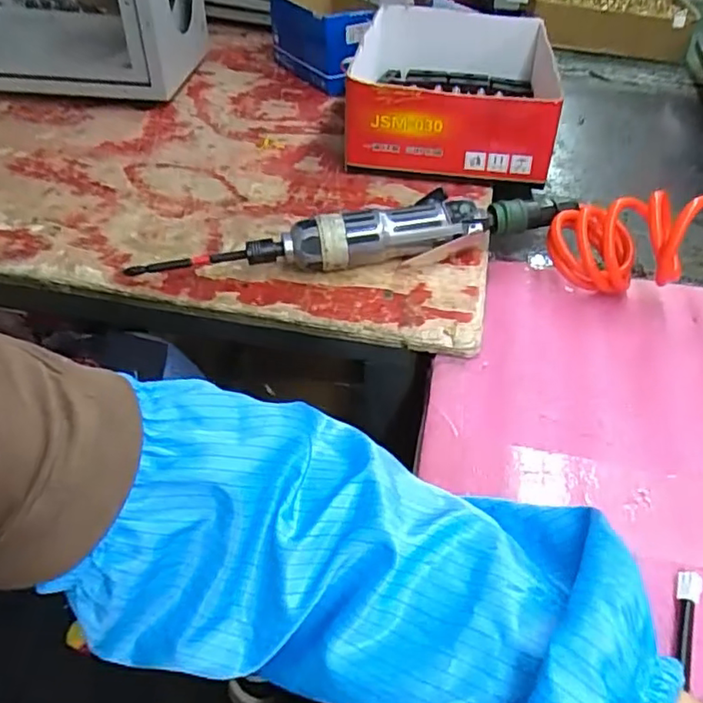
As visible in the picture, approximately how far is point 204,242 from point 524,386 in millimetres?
282

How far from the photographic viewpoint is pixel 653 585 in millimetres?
296

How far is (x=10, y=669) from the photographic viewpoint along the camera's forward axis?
1.375 feet

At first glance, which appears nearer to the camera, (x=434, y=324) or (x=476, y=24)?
(x=434, y=324)

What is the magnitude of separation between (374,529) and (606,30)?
38.92 inches

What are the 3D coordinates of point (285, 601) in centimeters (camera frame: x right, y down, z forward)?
(-2.3, 9.6, 25.5)

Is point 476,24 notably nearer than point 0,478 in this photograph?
No

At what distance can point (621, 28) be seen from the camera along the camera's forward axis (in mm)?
903

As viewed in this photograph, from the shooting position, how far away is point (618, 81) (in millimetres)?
830

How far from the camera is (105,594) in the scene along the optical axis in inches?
9.84

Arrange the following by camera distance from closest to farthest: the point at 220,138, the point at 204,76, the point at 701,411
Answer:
the point at 701,411, the point at 220,138, the point at 204,76

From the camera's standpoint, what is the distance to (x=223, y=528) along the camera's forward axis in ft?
0.834

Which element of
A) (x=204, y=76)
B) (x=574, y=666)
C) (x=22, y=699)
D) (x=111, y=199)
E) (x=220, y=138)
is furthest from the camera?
(x=204, y=76)

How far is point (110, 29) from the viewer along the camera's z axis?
81.0cm

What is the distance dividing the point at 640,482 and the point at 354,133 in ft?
1.271

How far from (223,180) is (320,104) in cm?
21.7

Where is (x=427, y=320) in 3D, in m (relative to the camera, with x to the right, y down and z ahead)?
(0.057, -0.025, 0.422)

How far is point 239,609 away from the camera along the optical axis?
0.897 ft

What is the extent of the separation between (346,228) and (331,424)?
0.578ft

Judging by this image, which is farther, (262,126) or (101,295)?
(262,126)

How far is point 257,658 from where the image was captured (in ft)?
0.877

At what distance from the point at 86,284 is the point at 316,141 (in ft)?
0.948

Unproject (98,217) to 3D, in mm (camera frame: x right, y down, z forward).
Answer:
(-210, -119, 526)
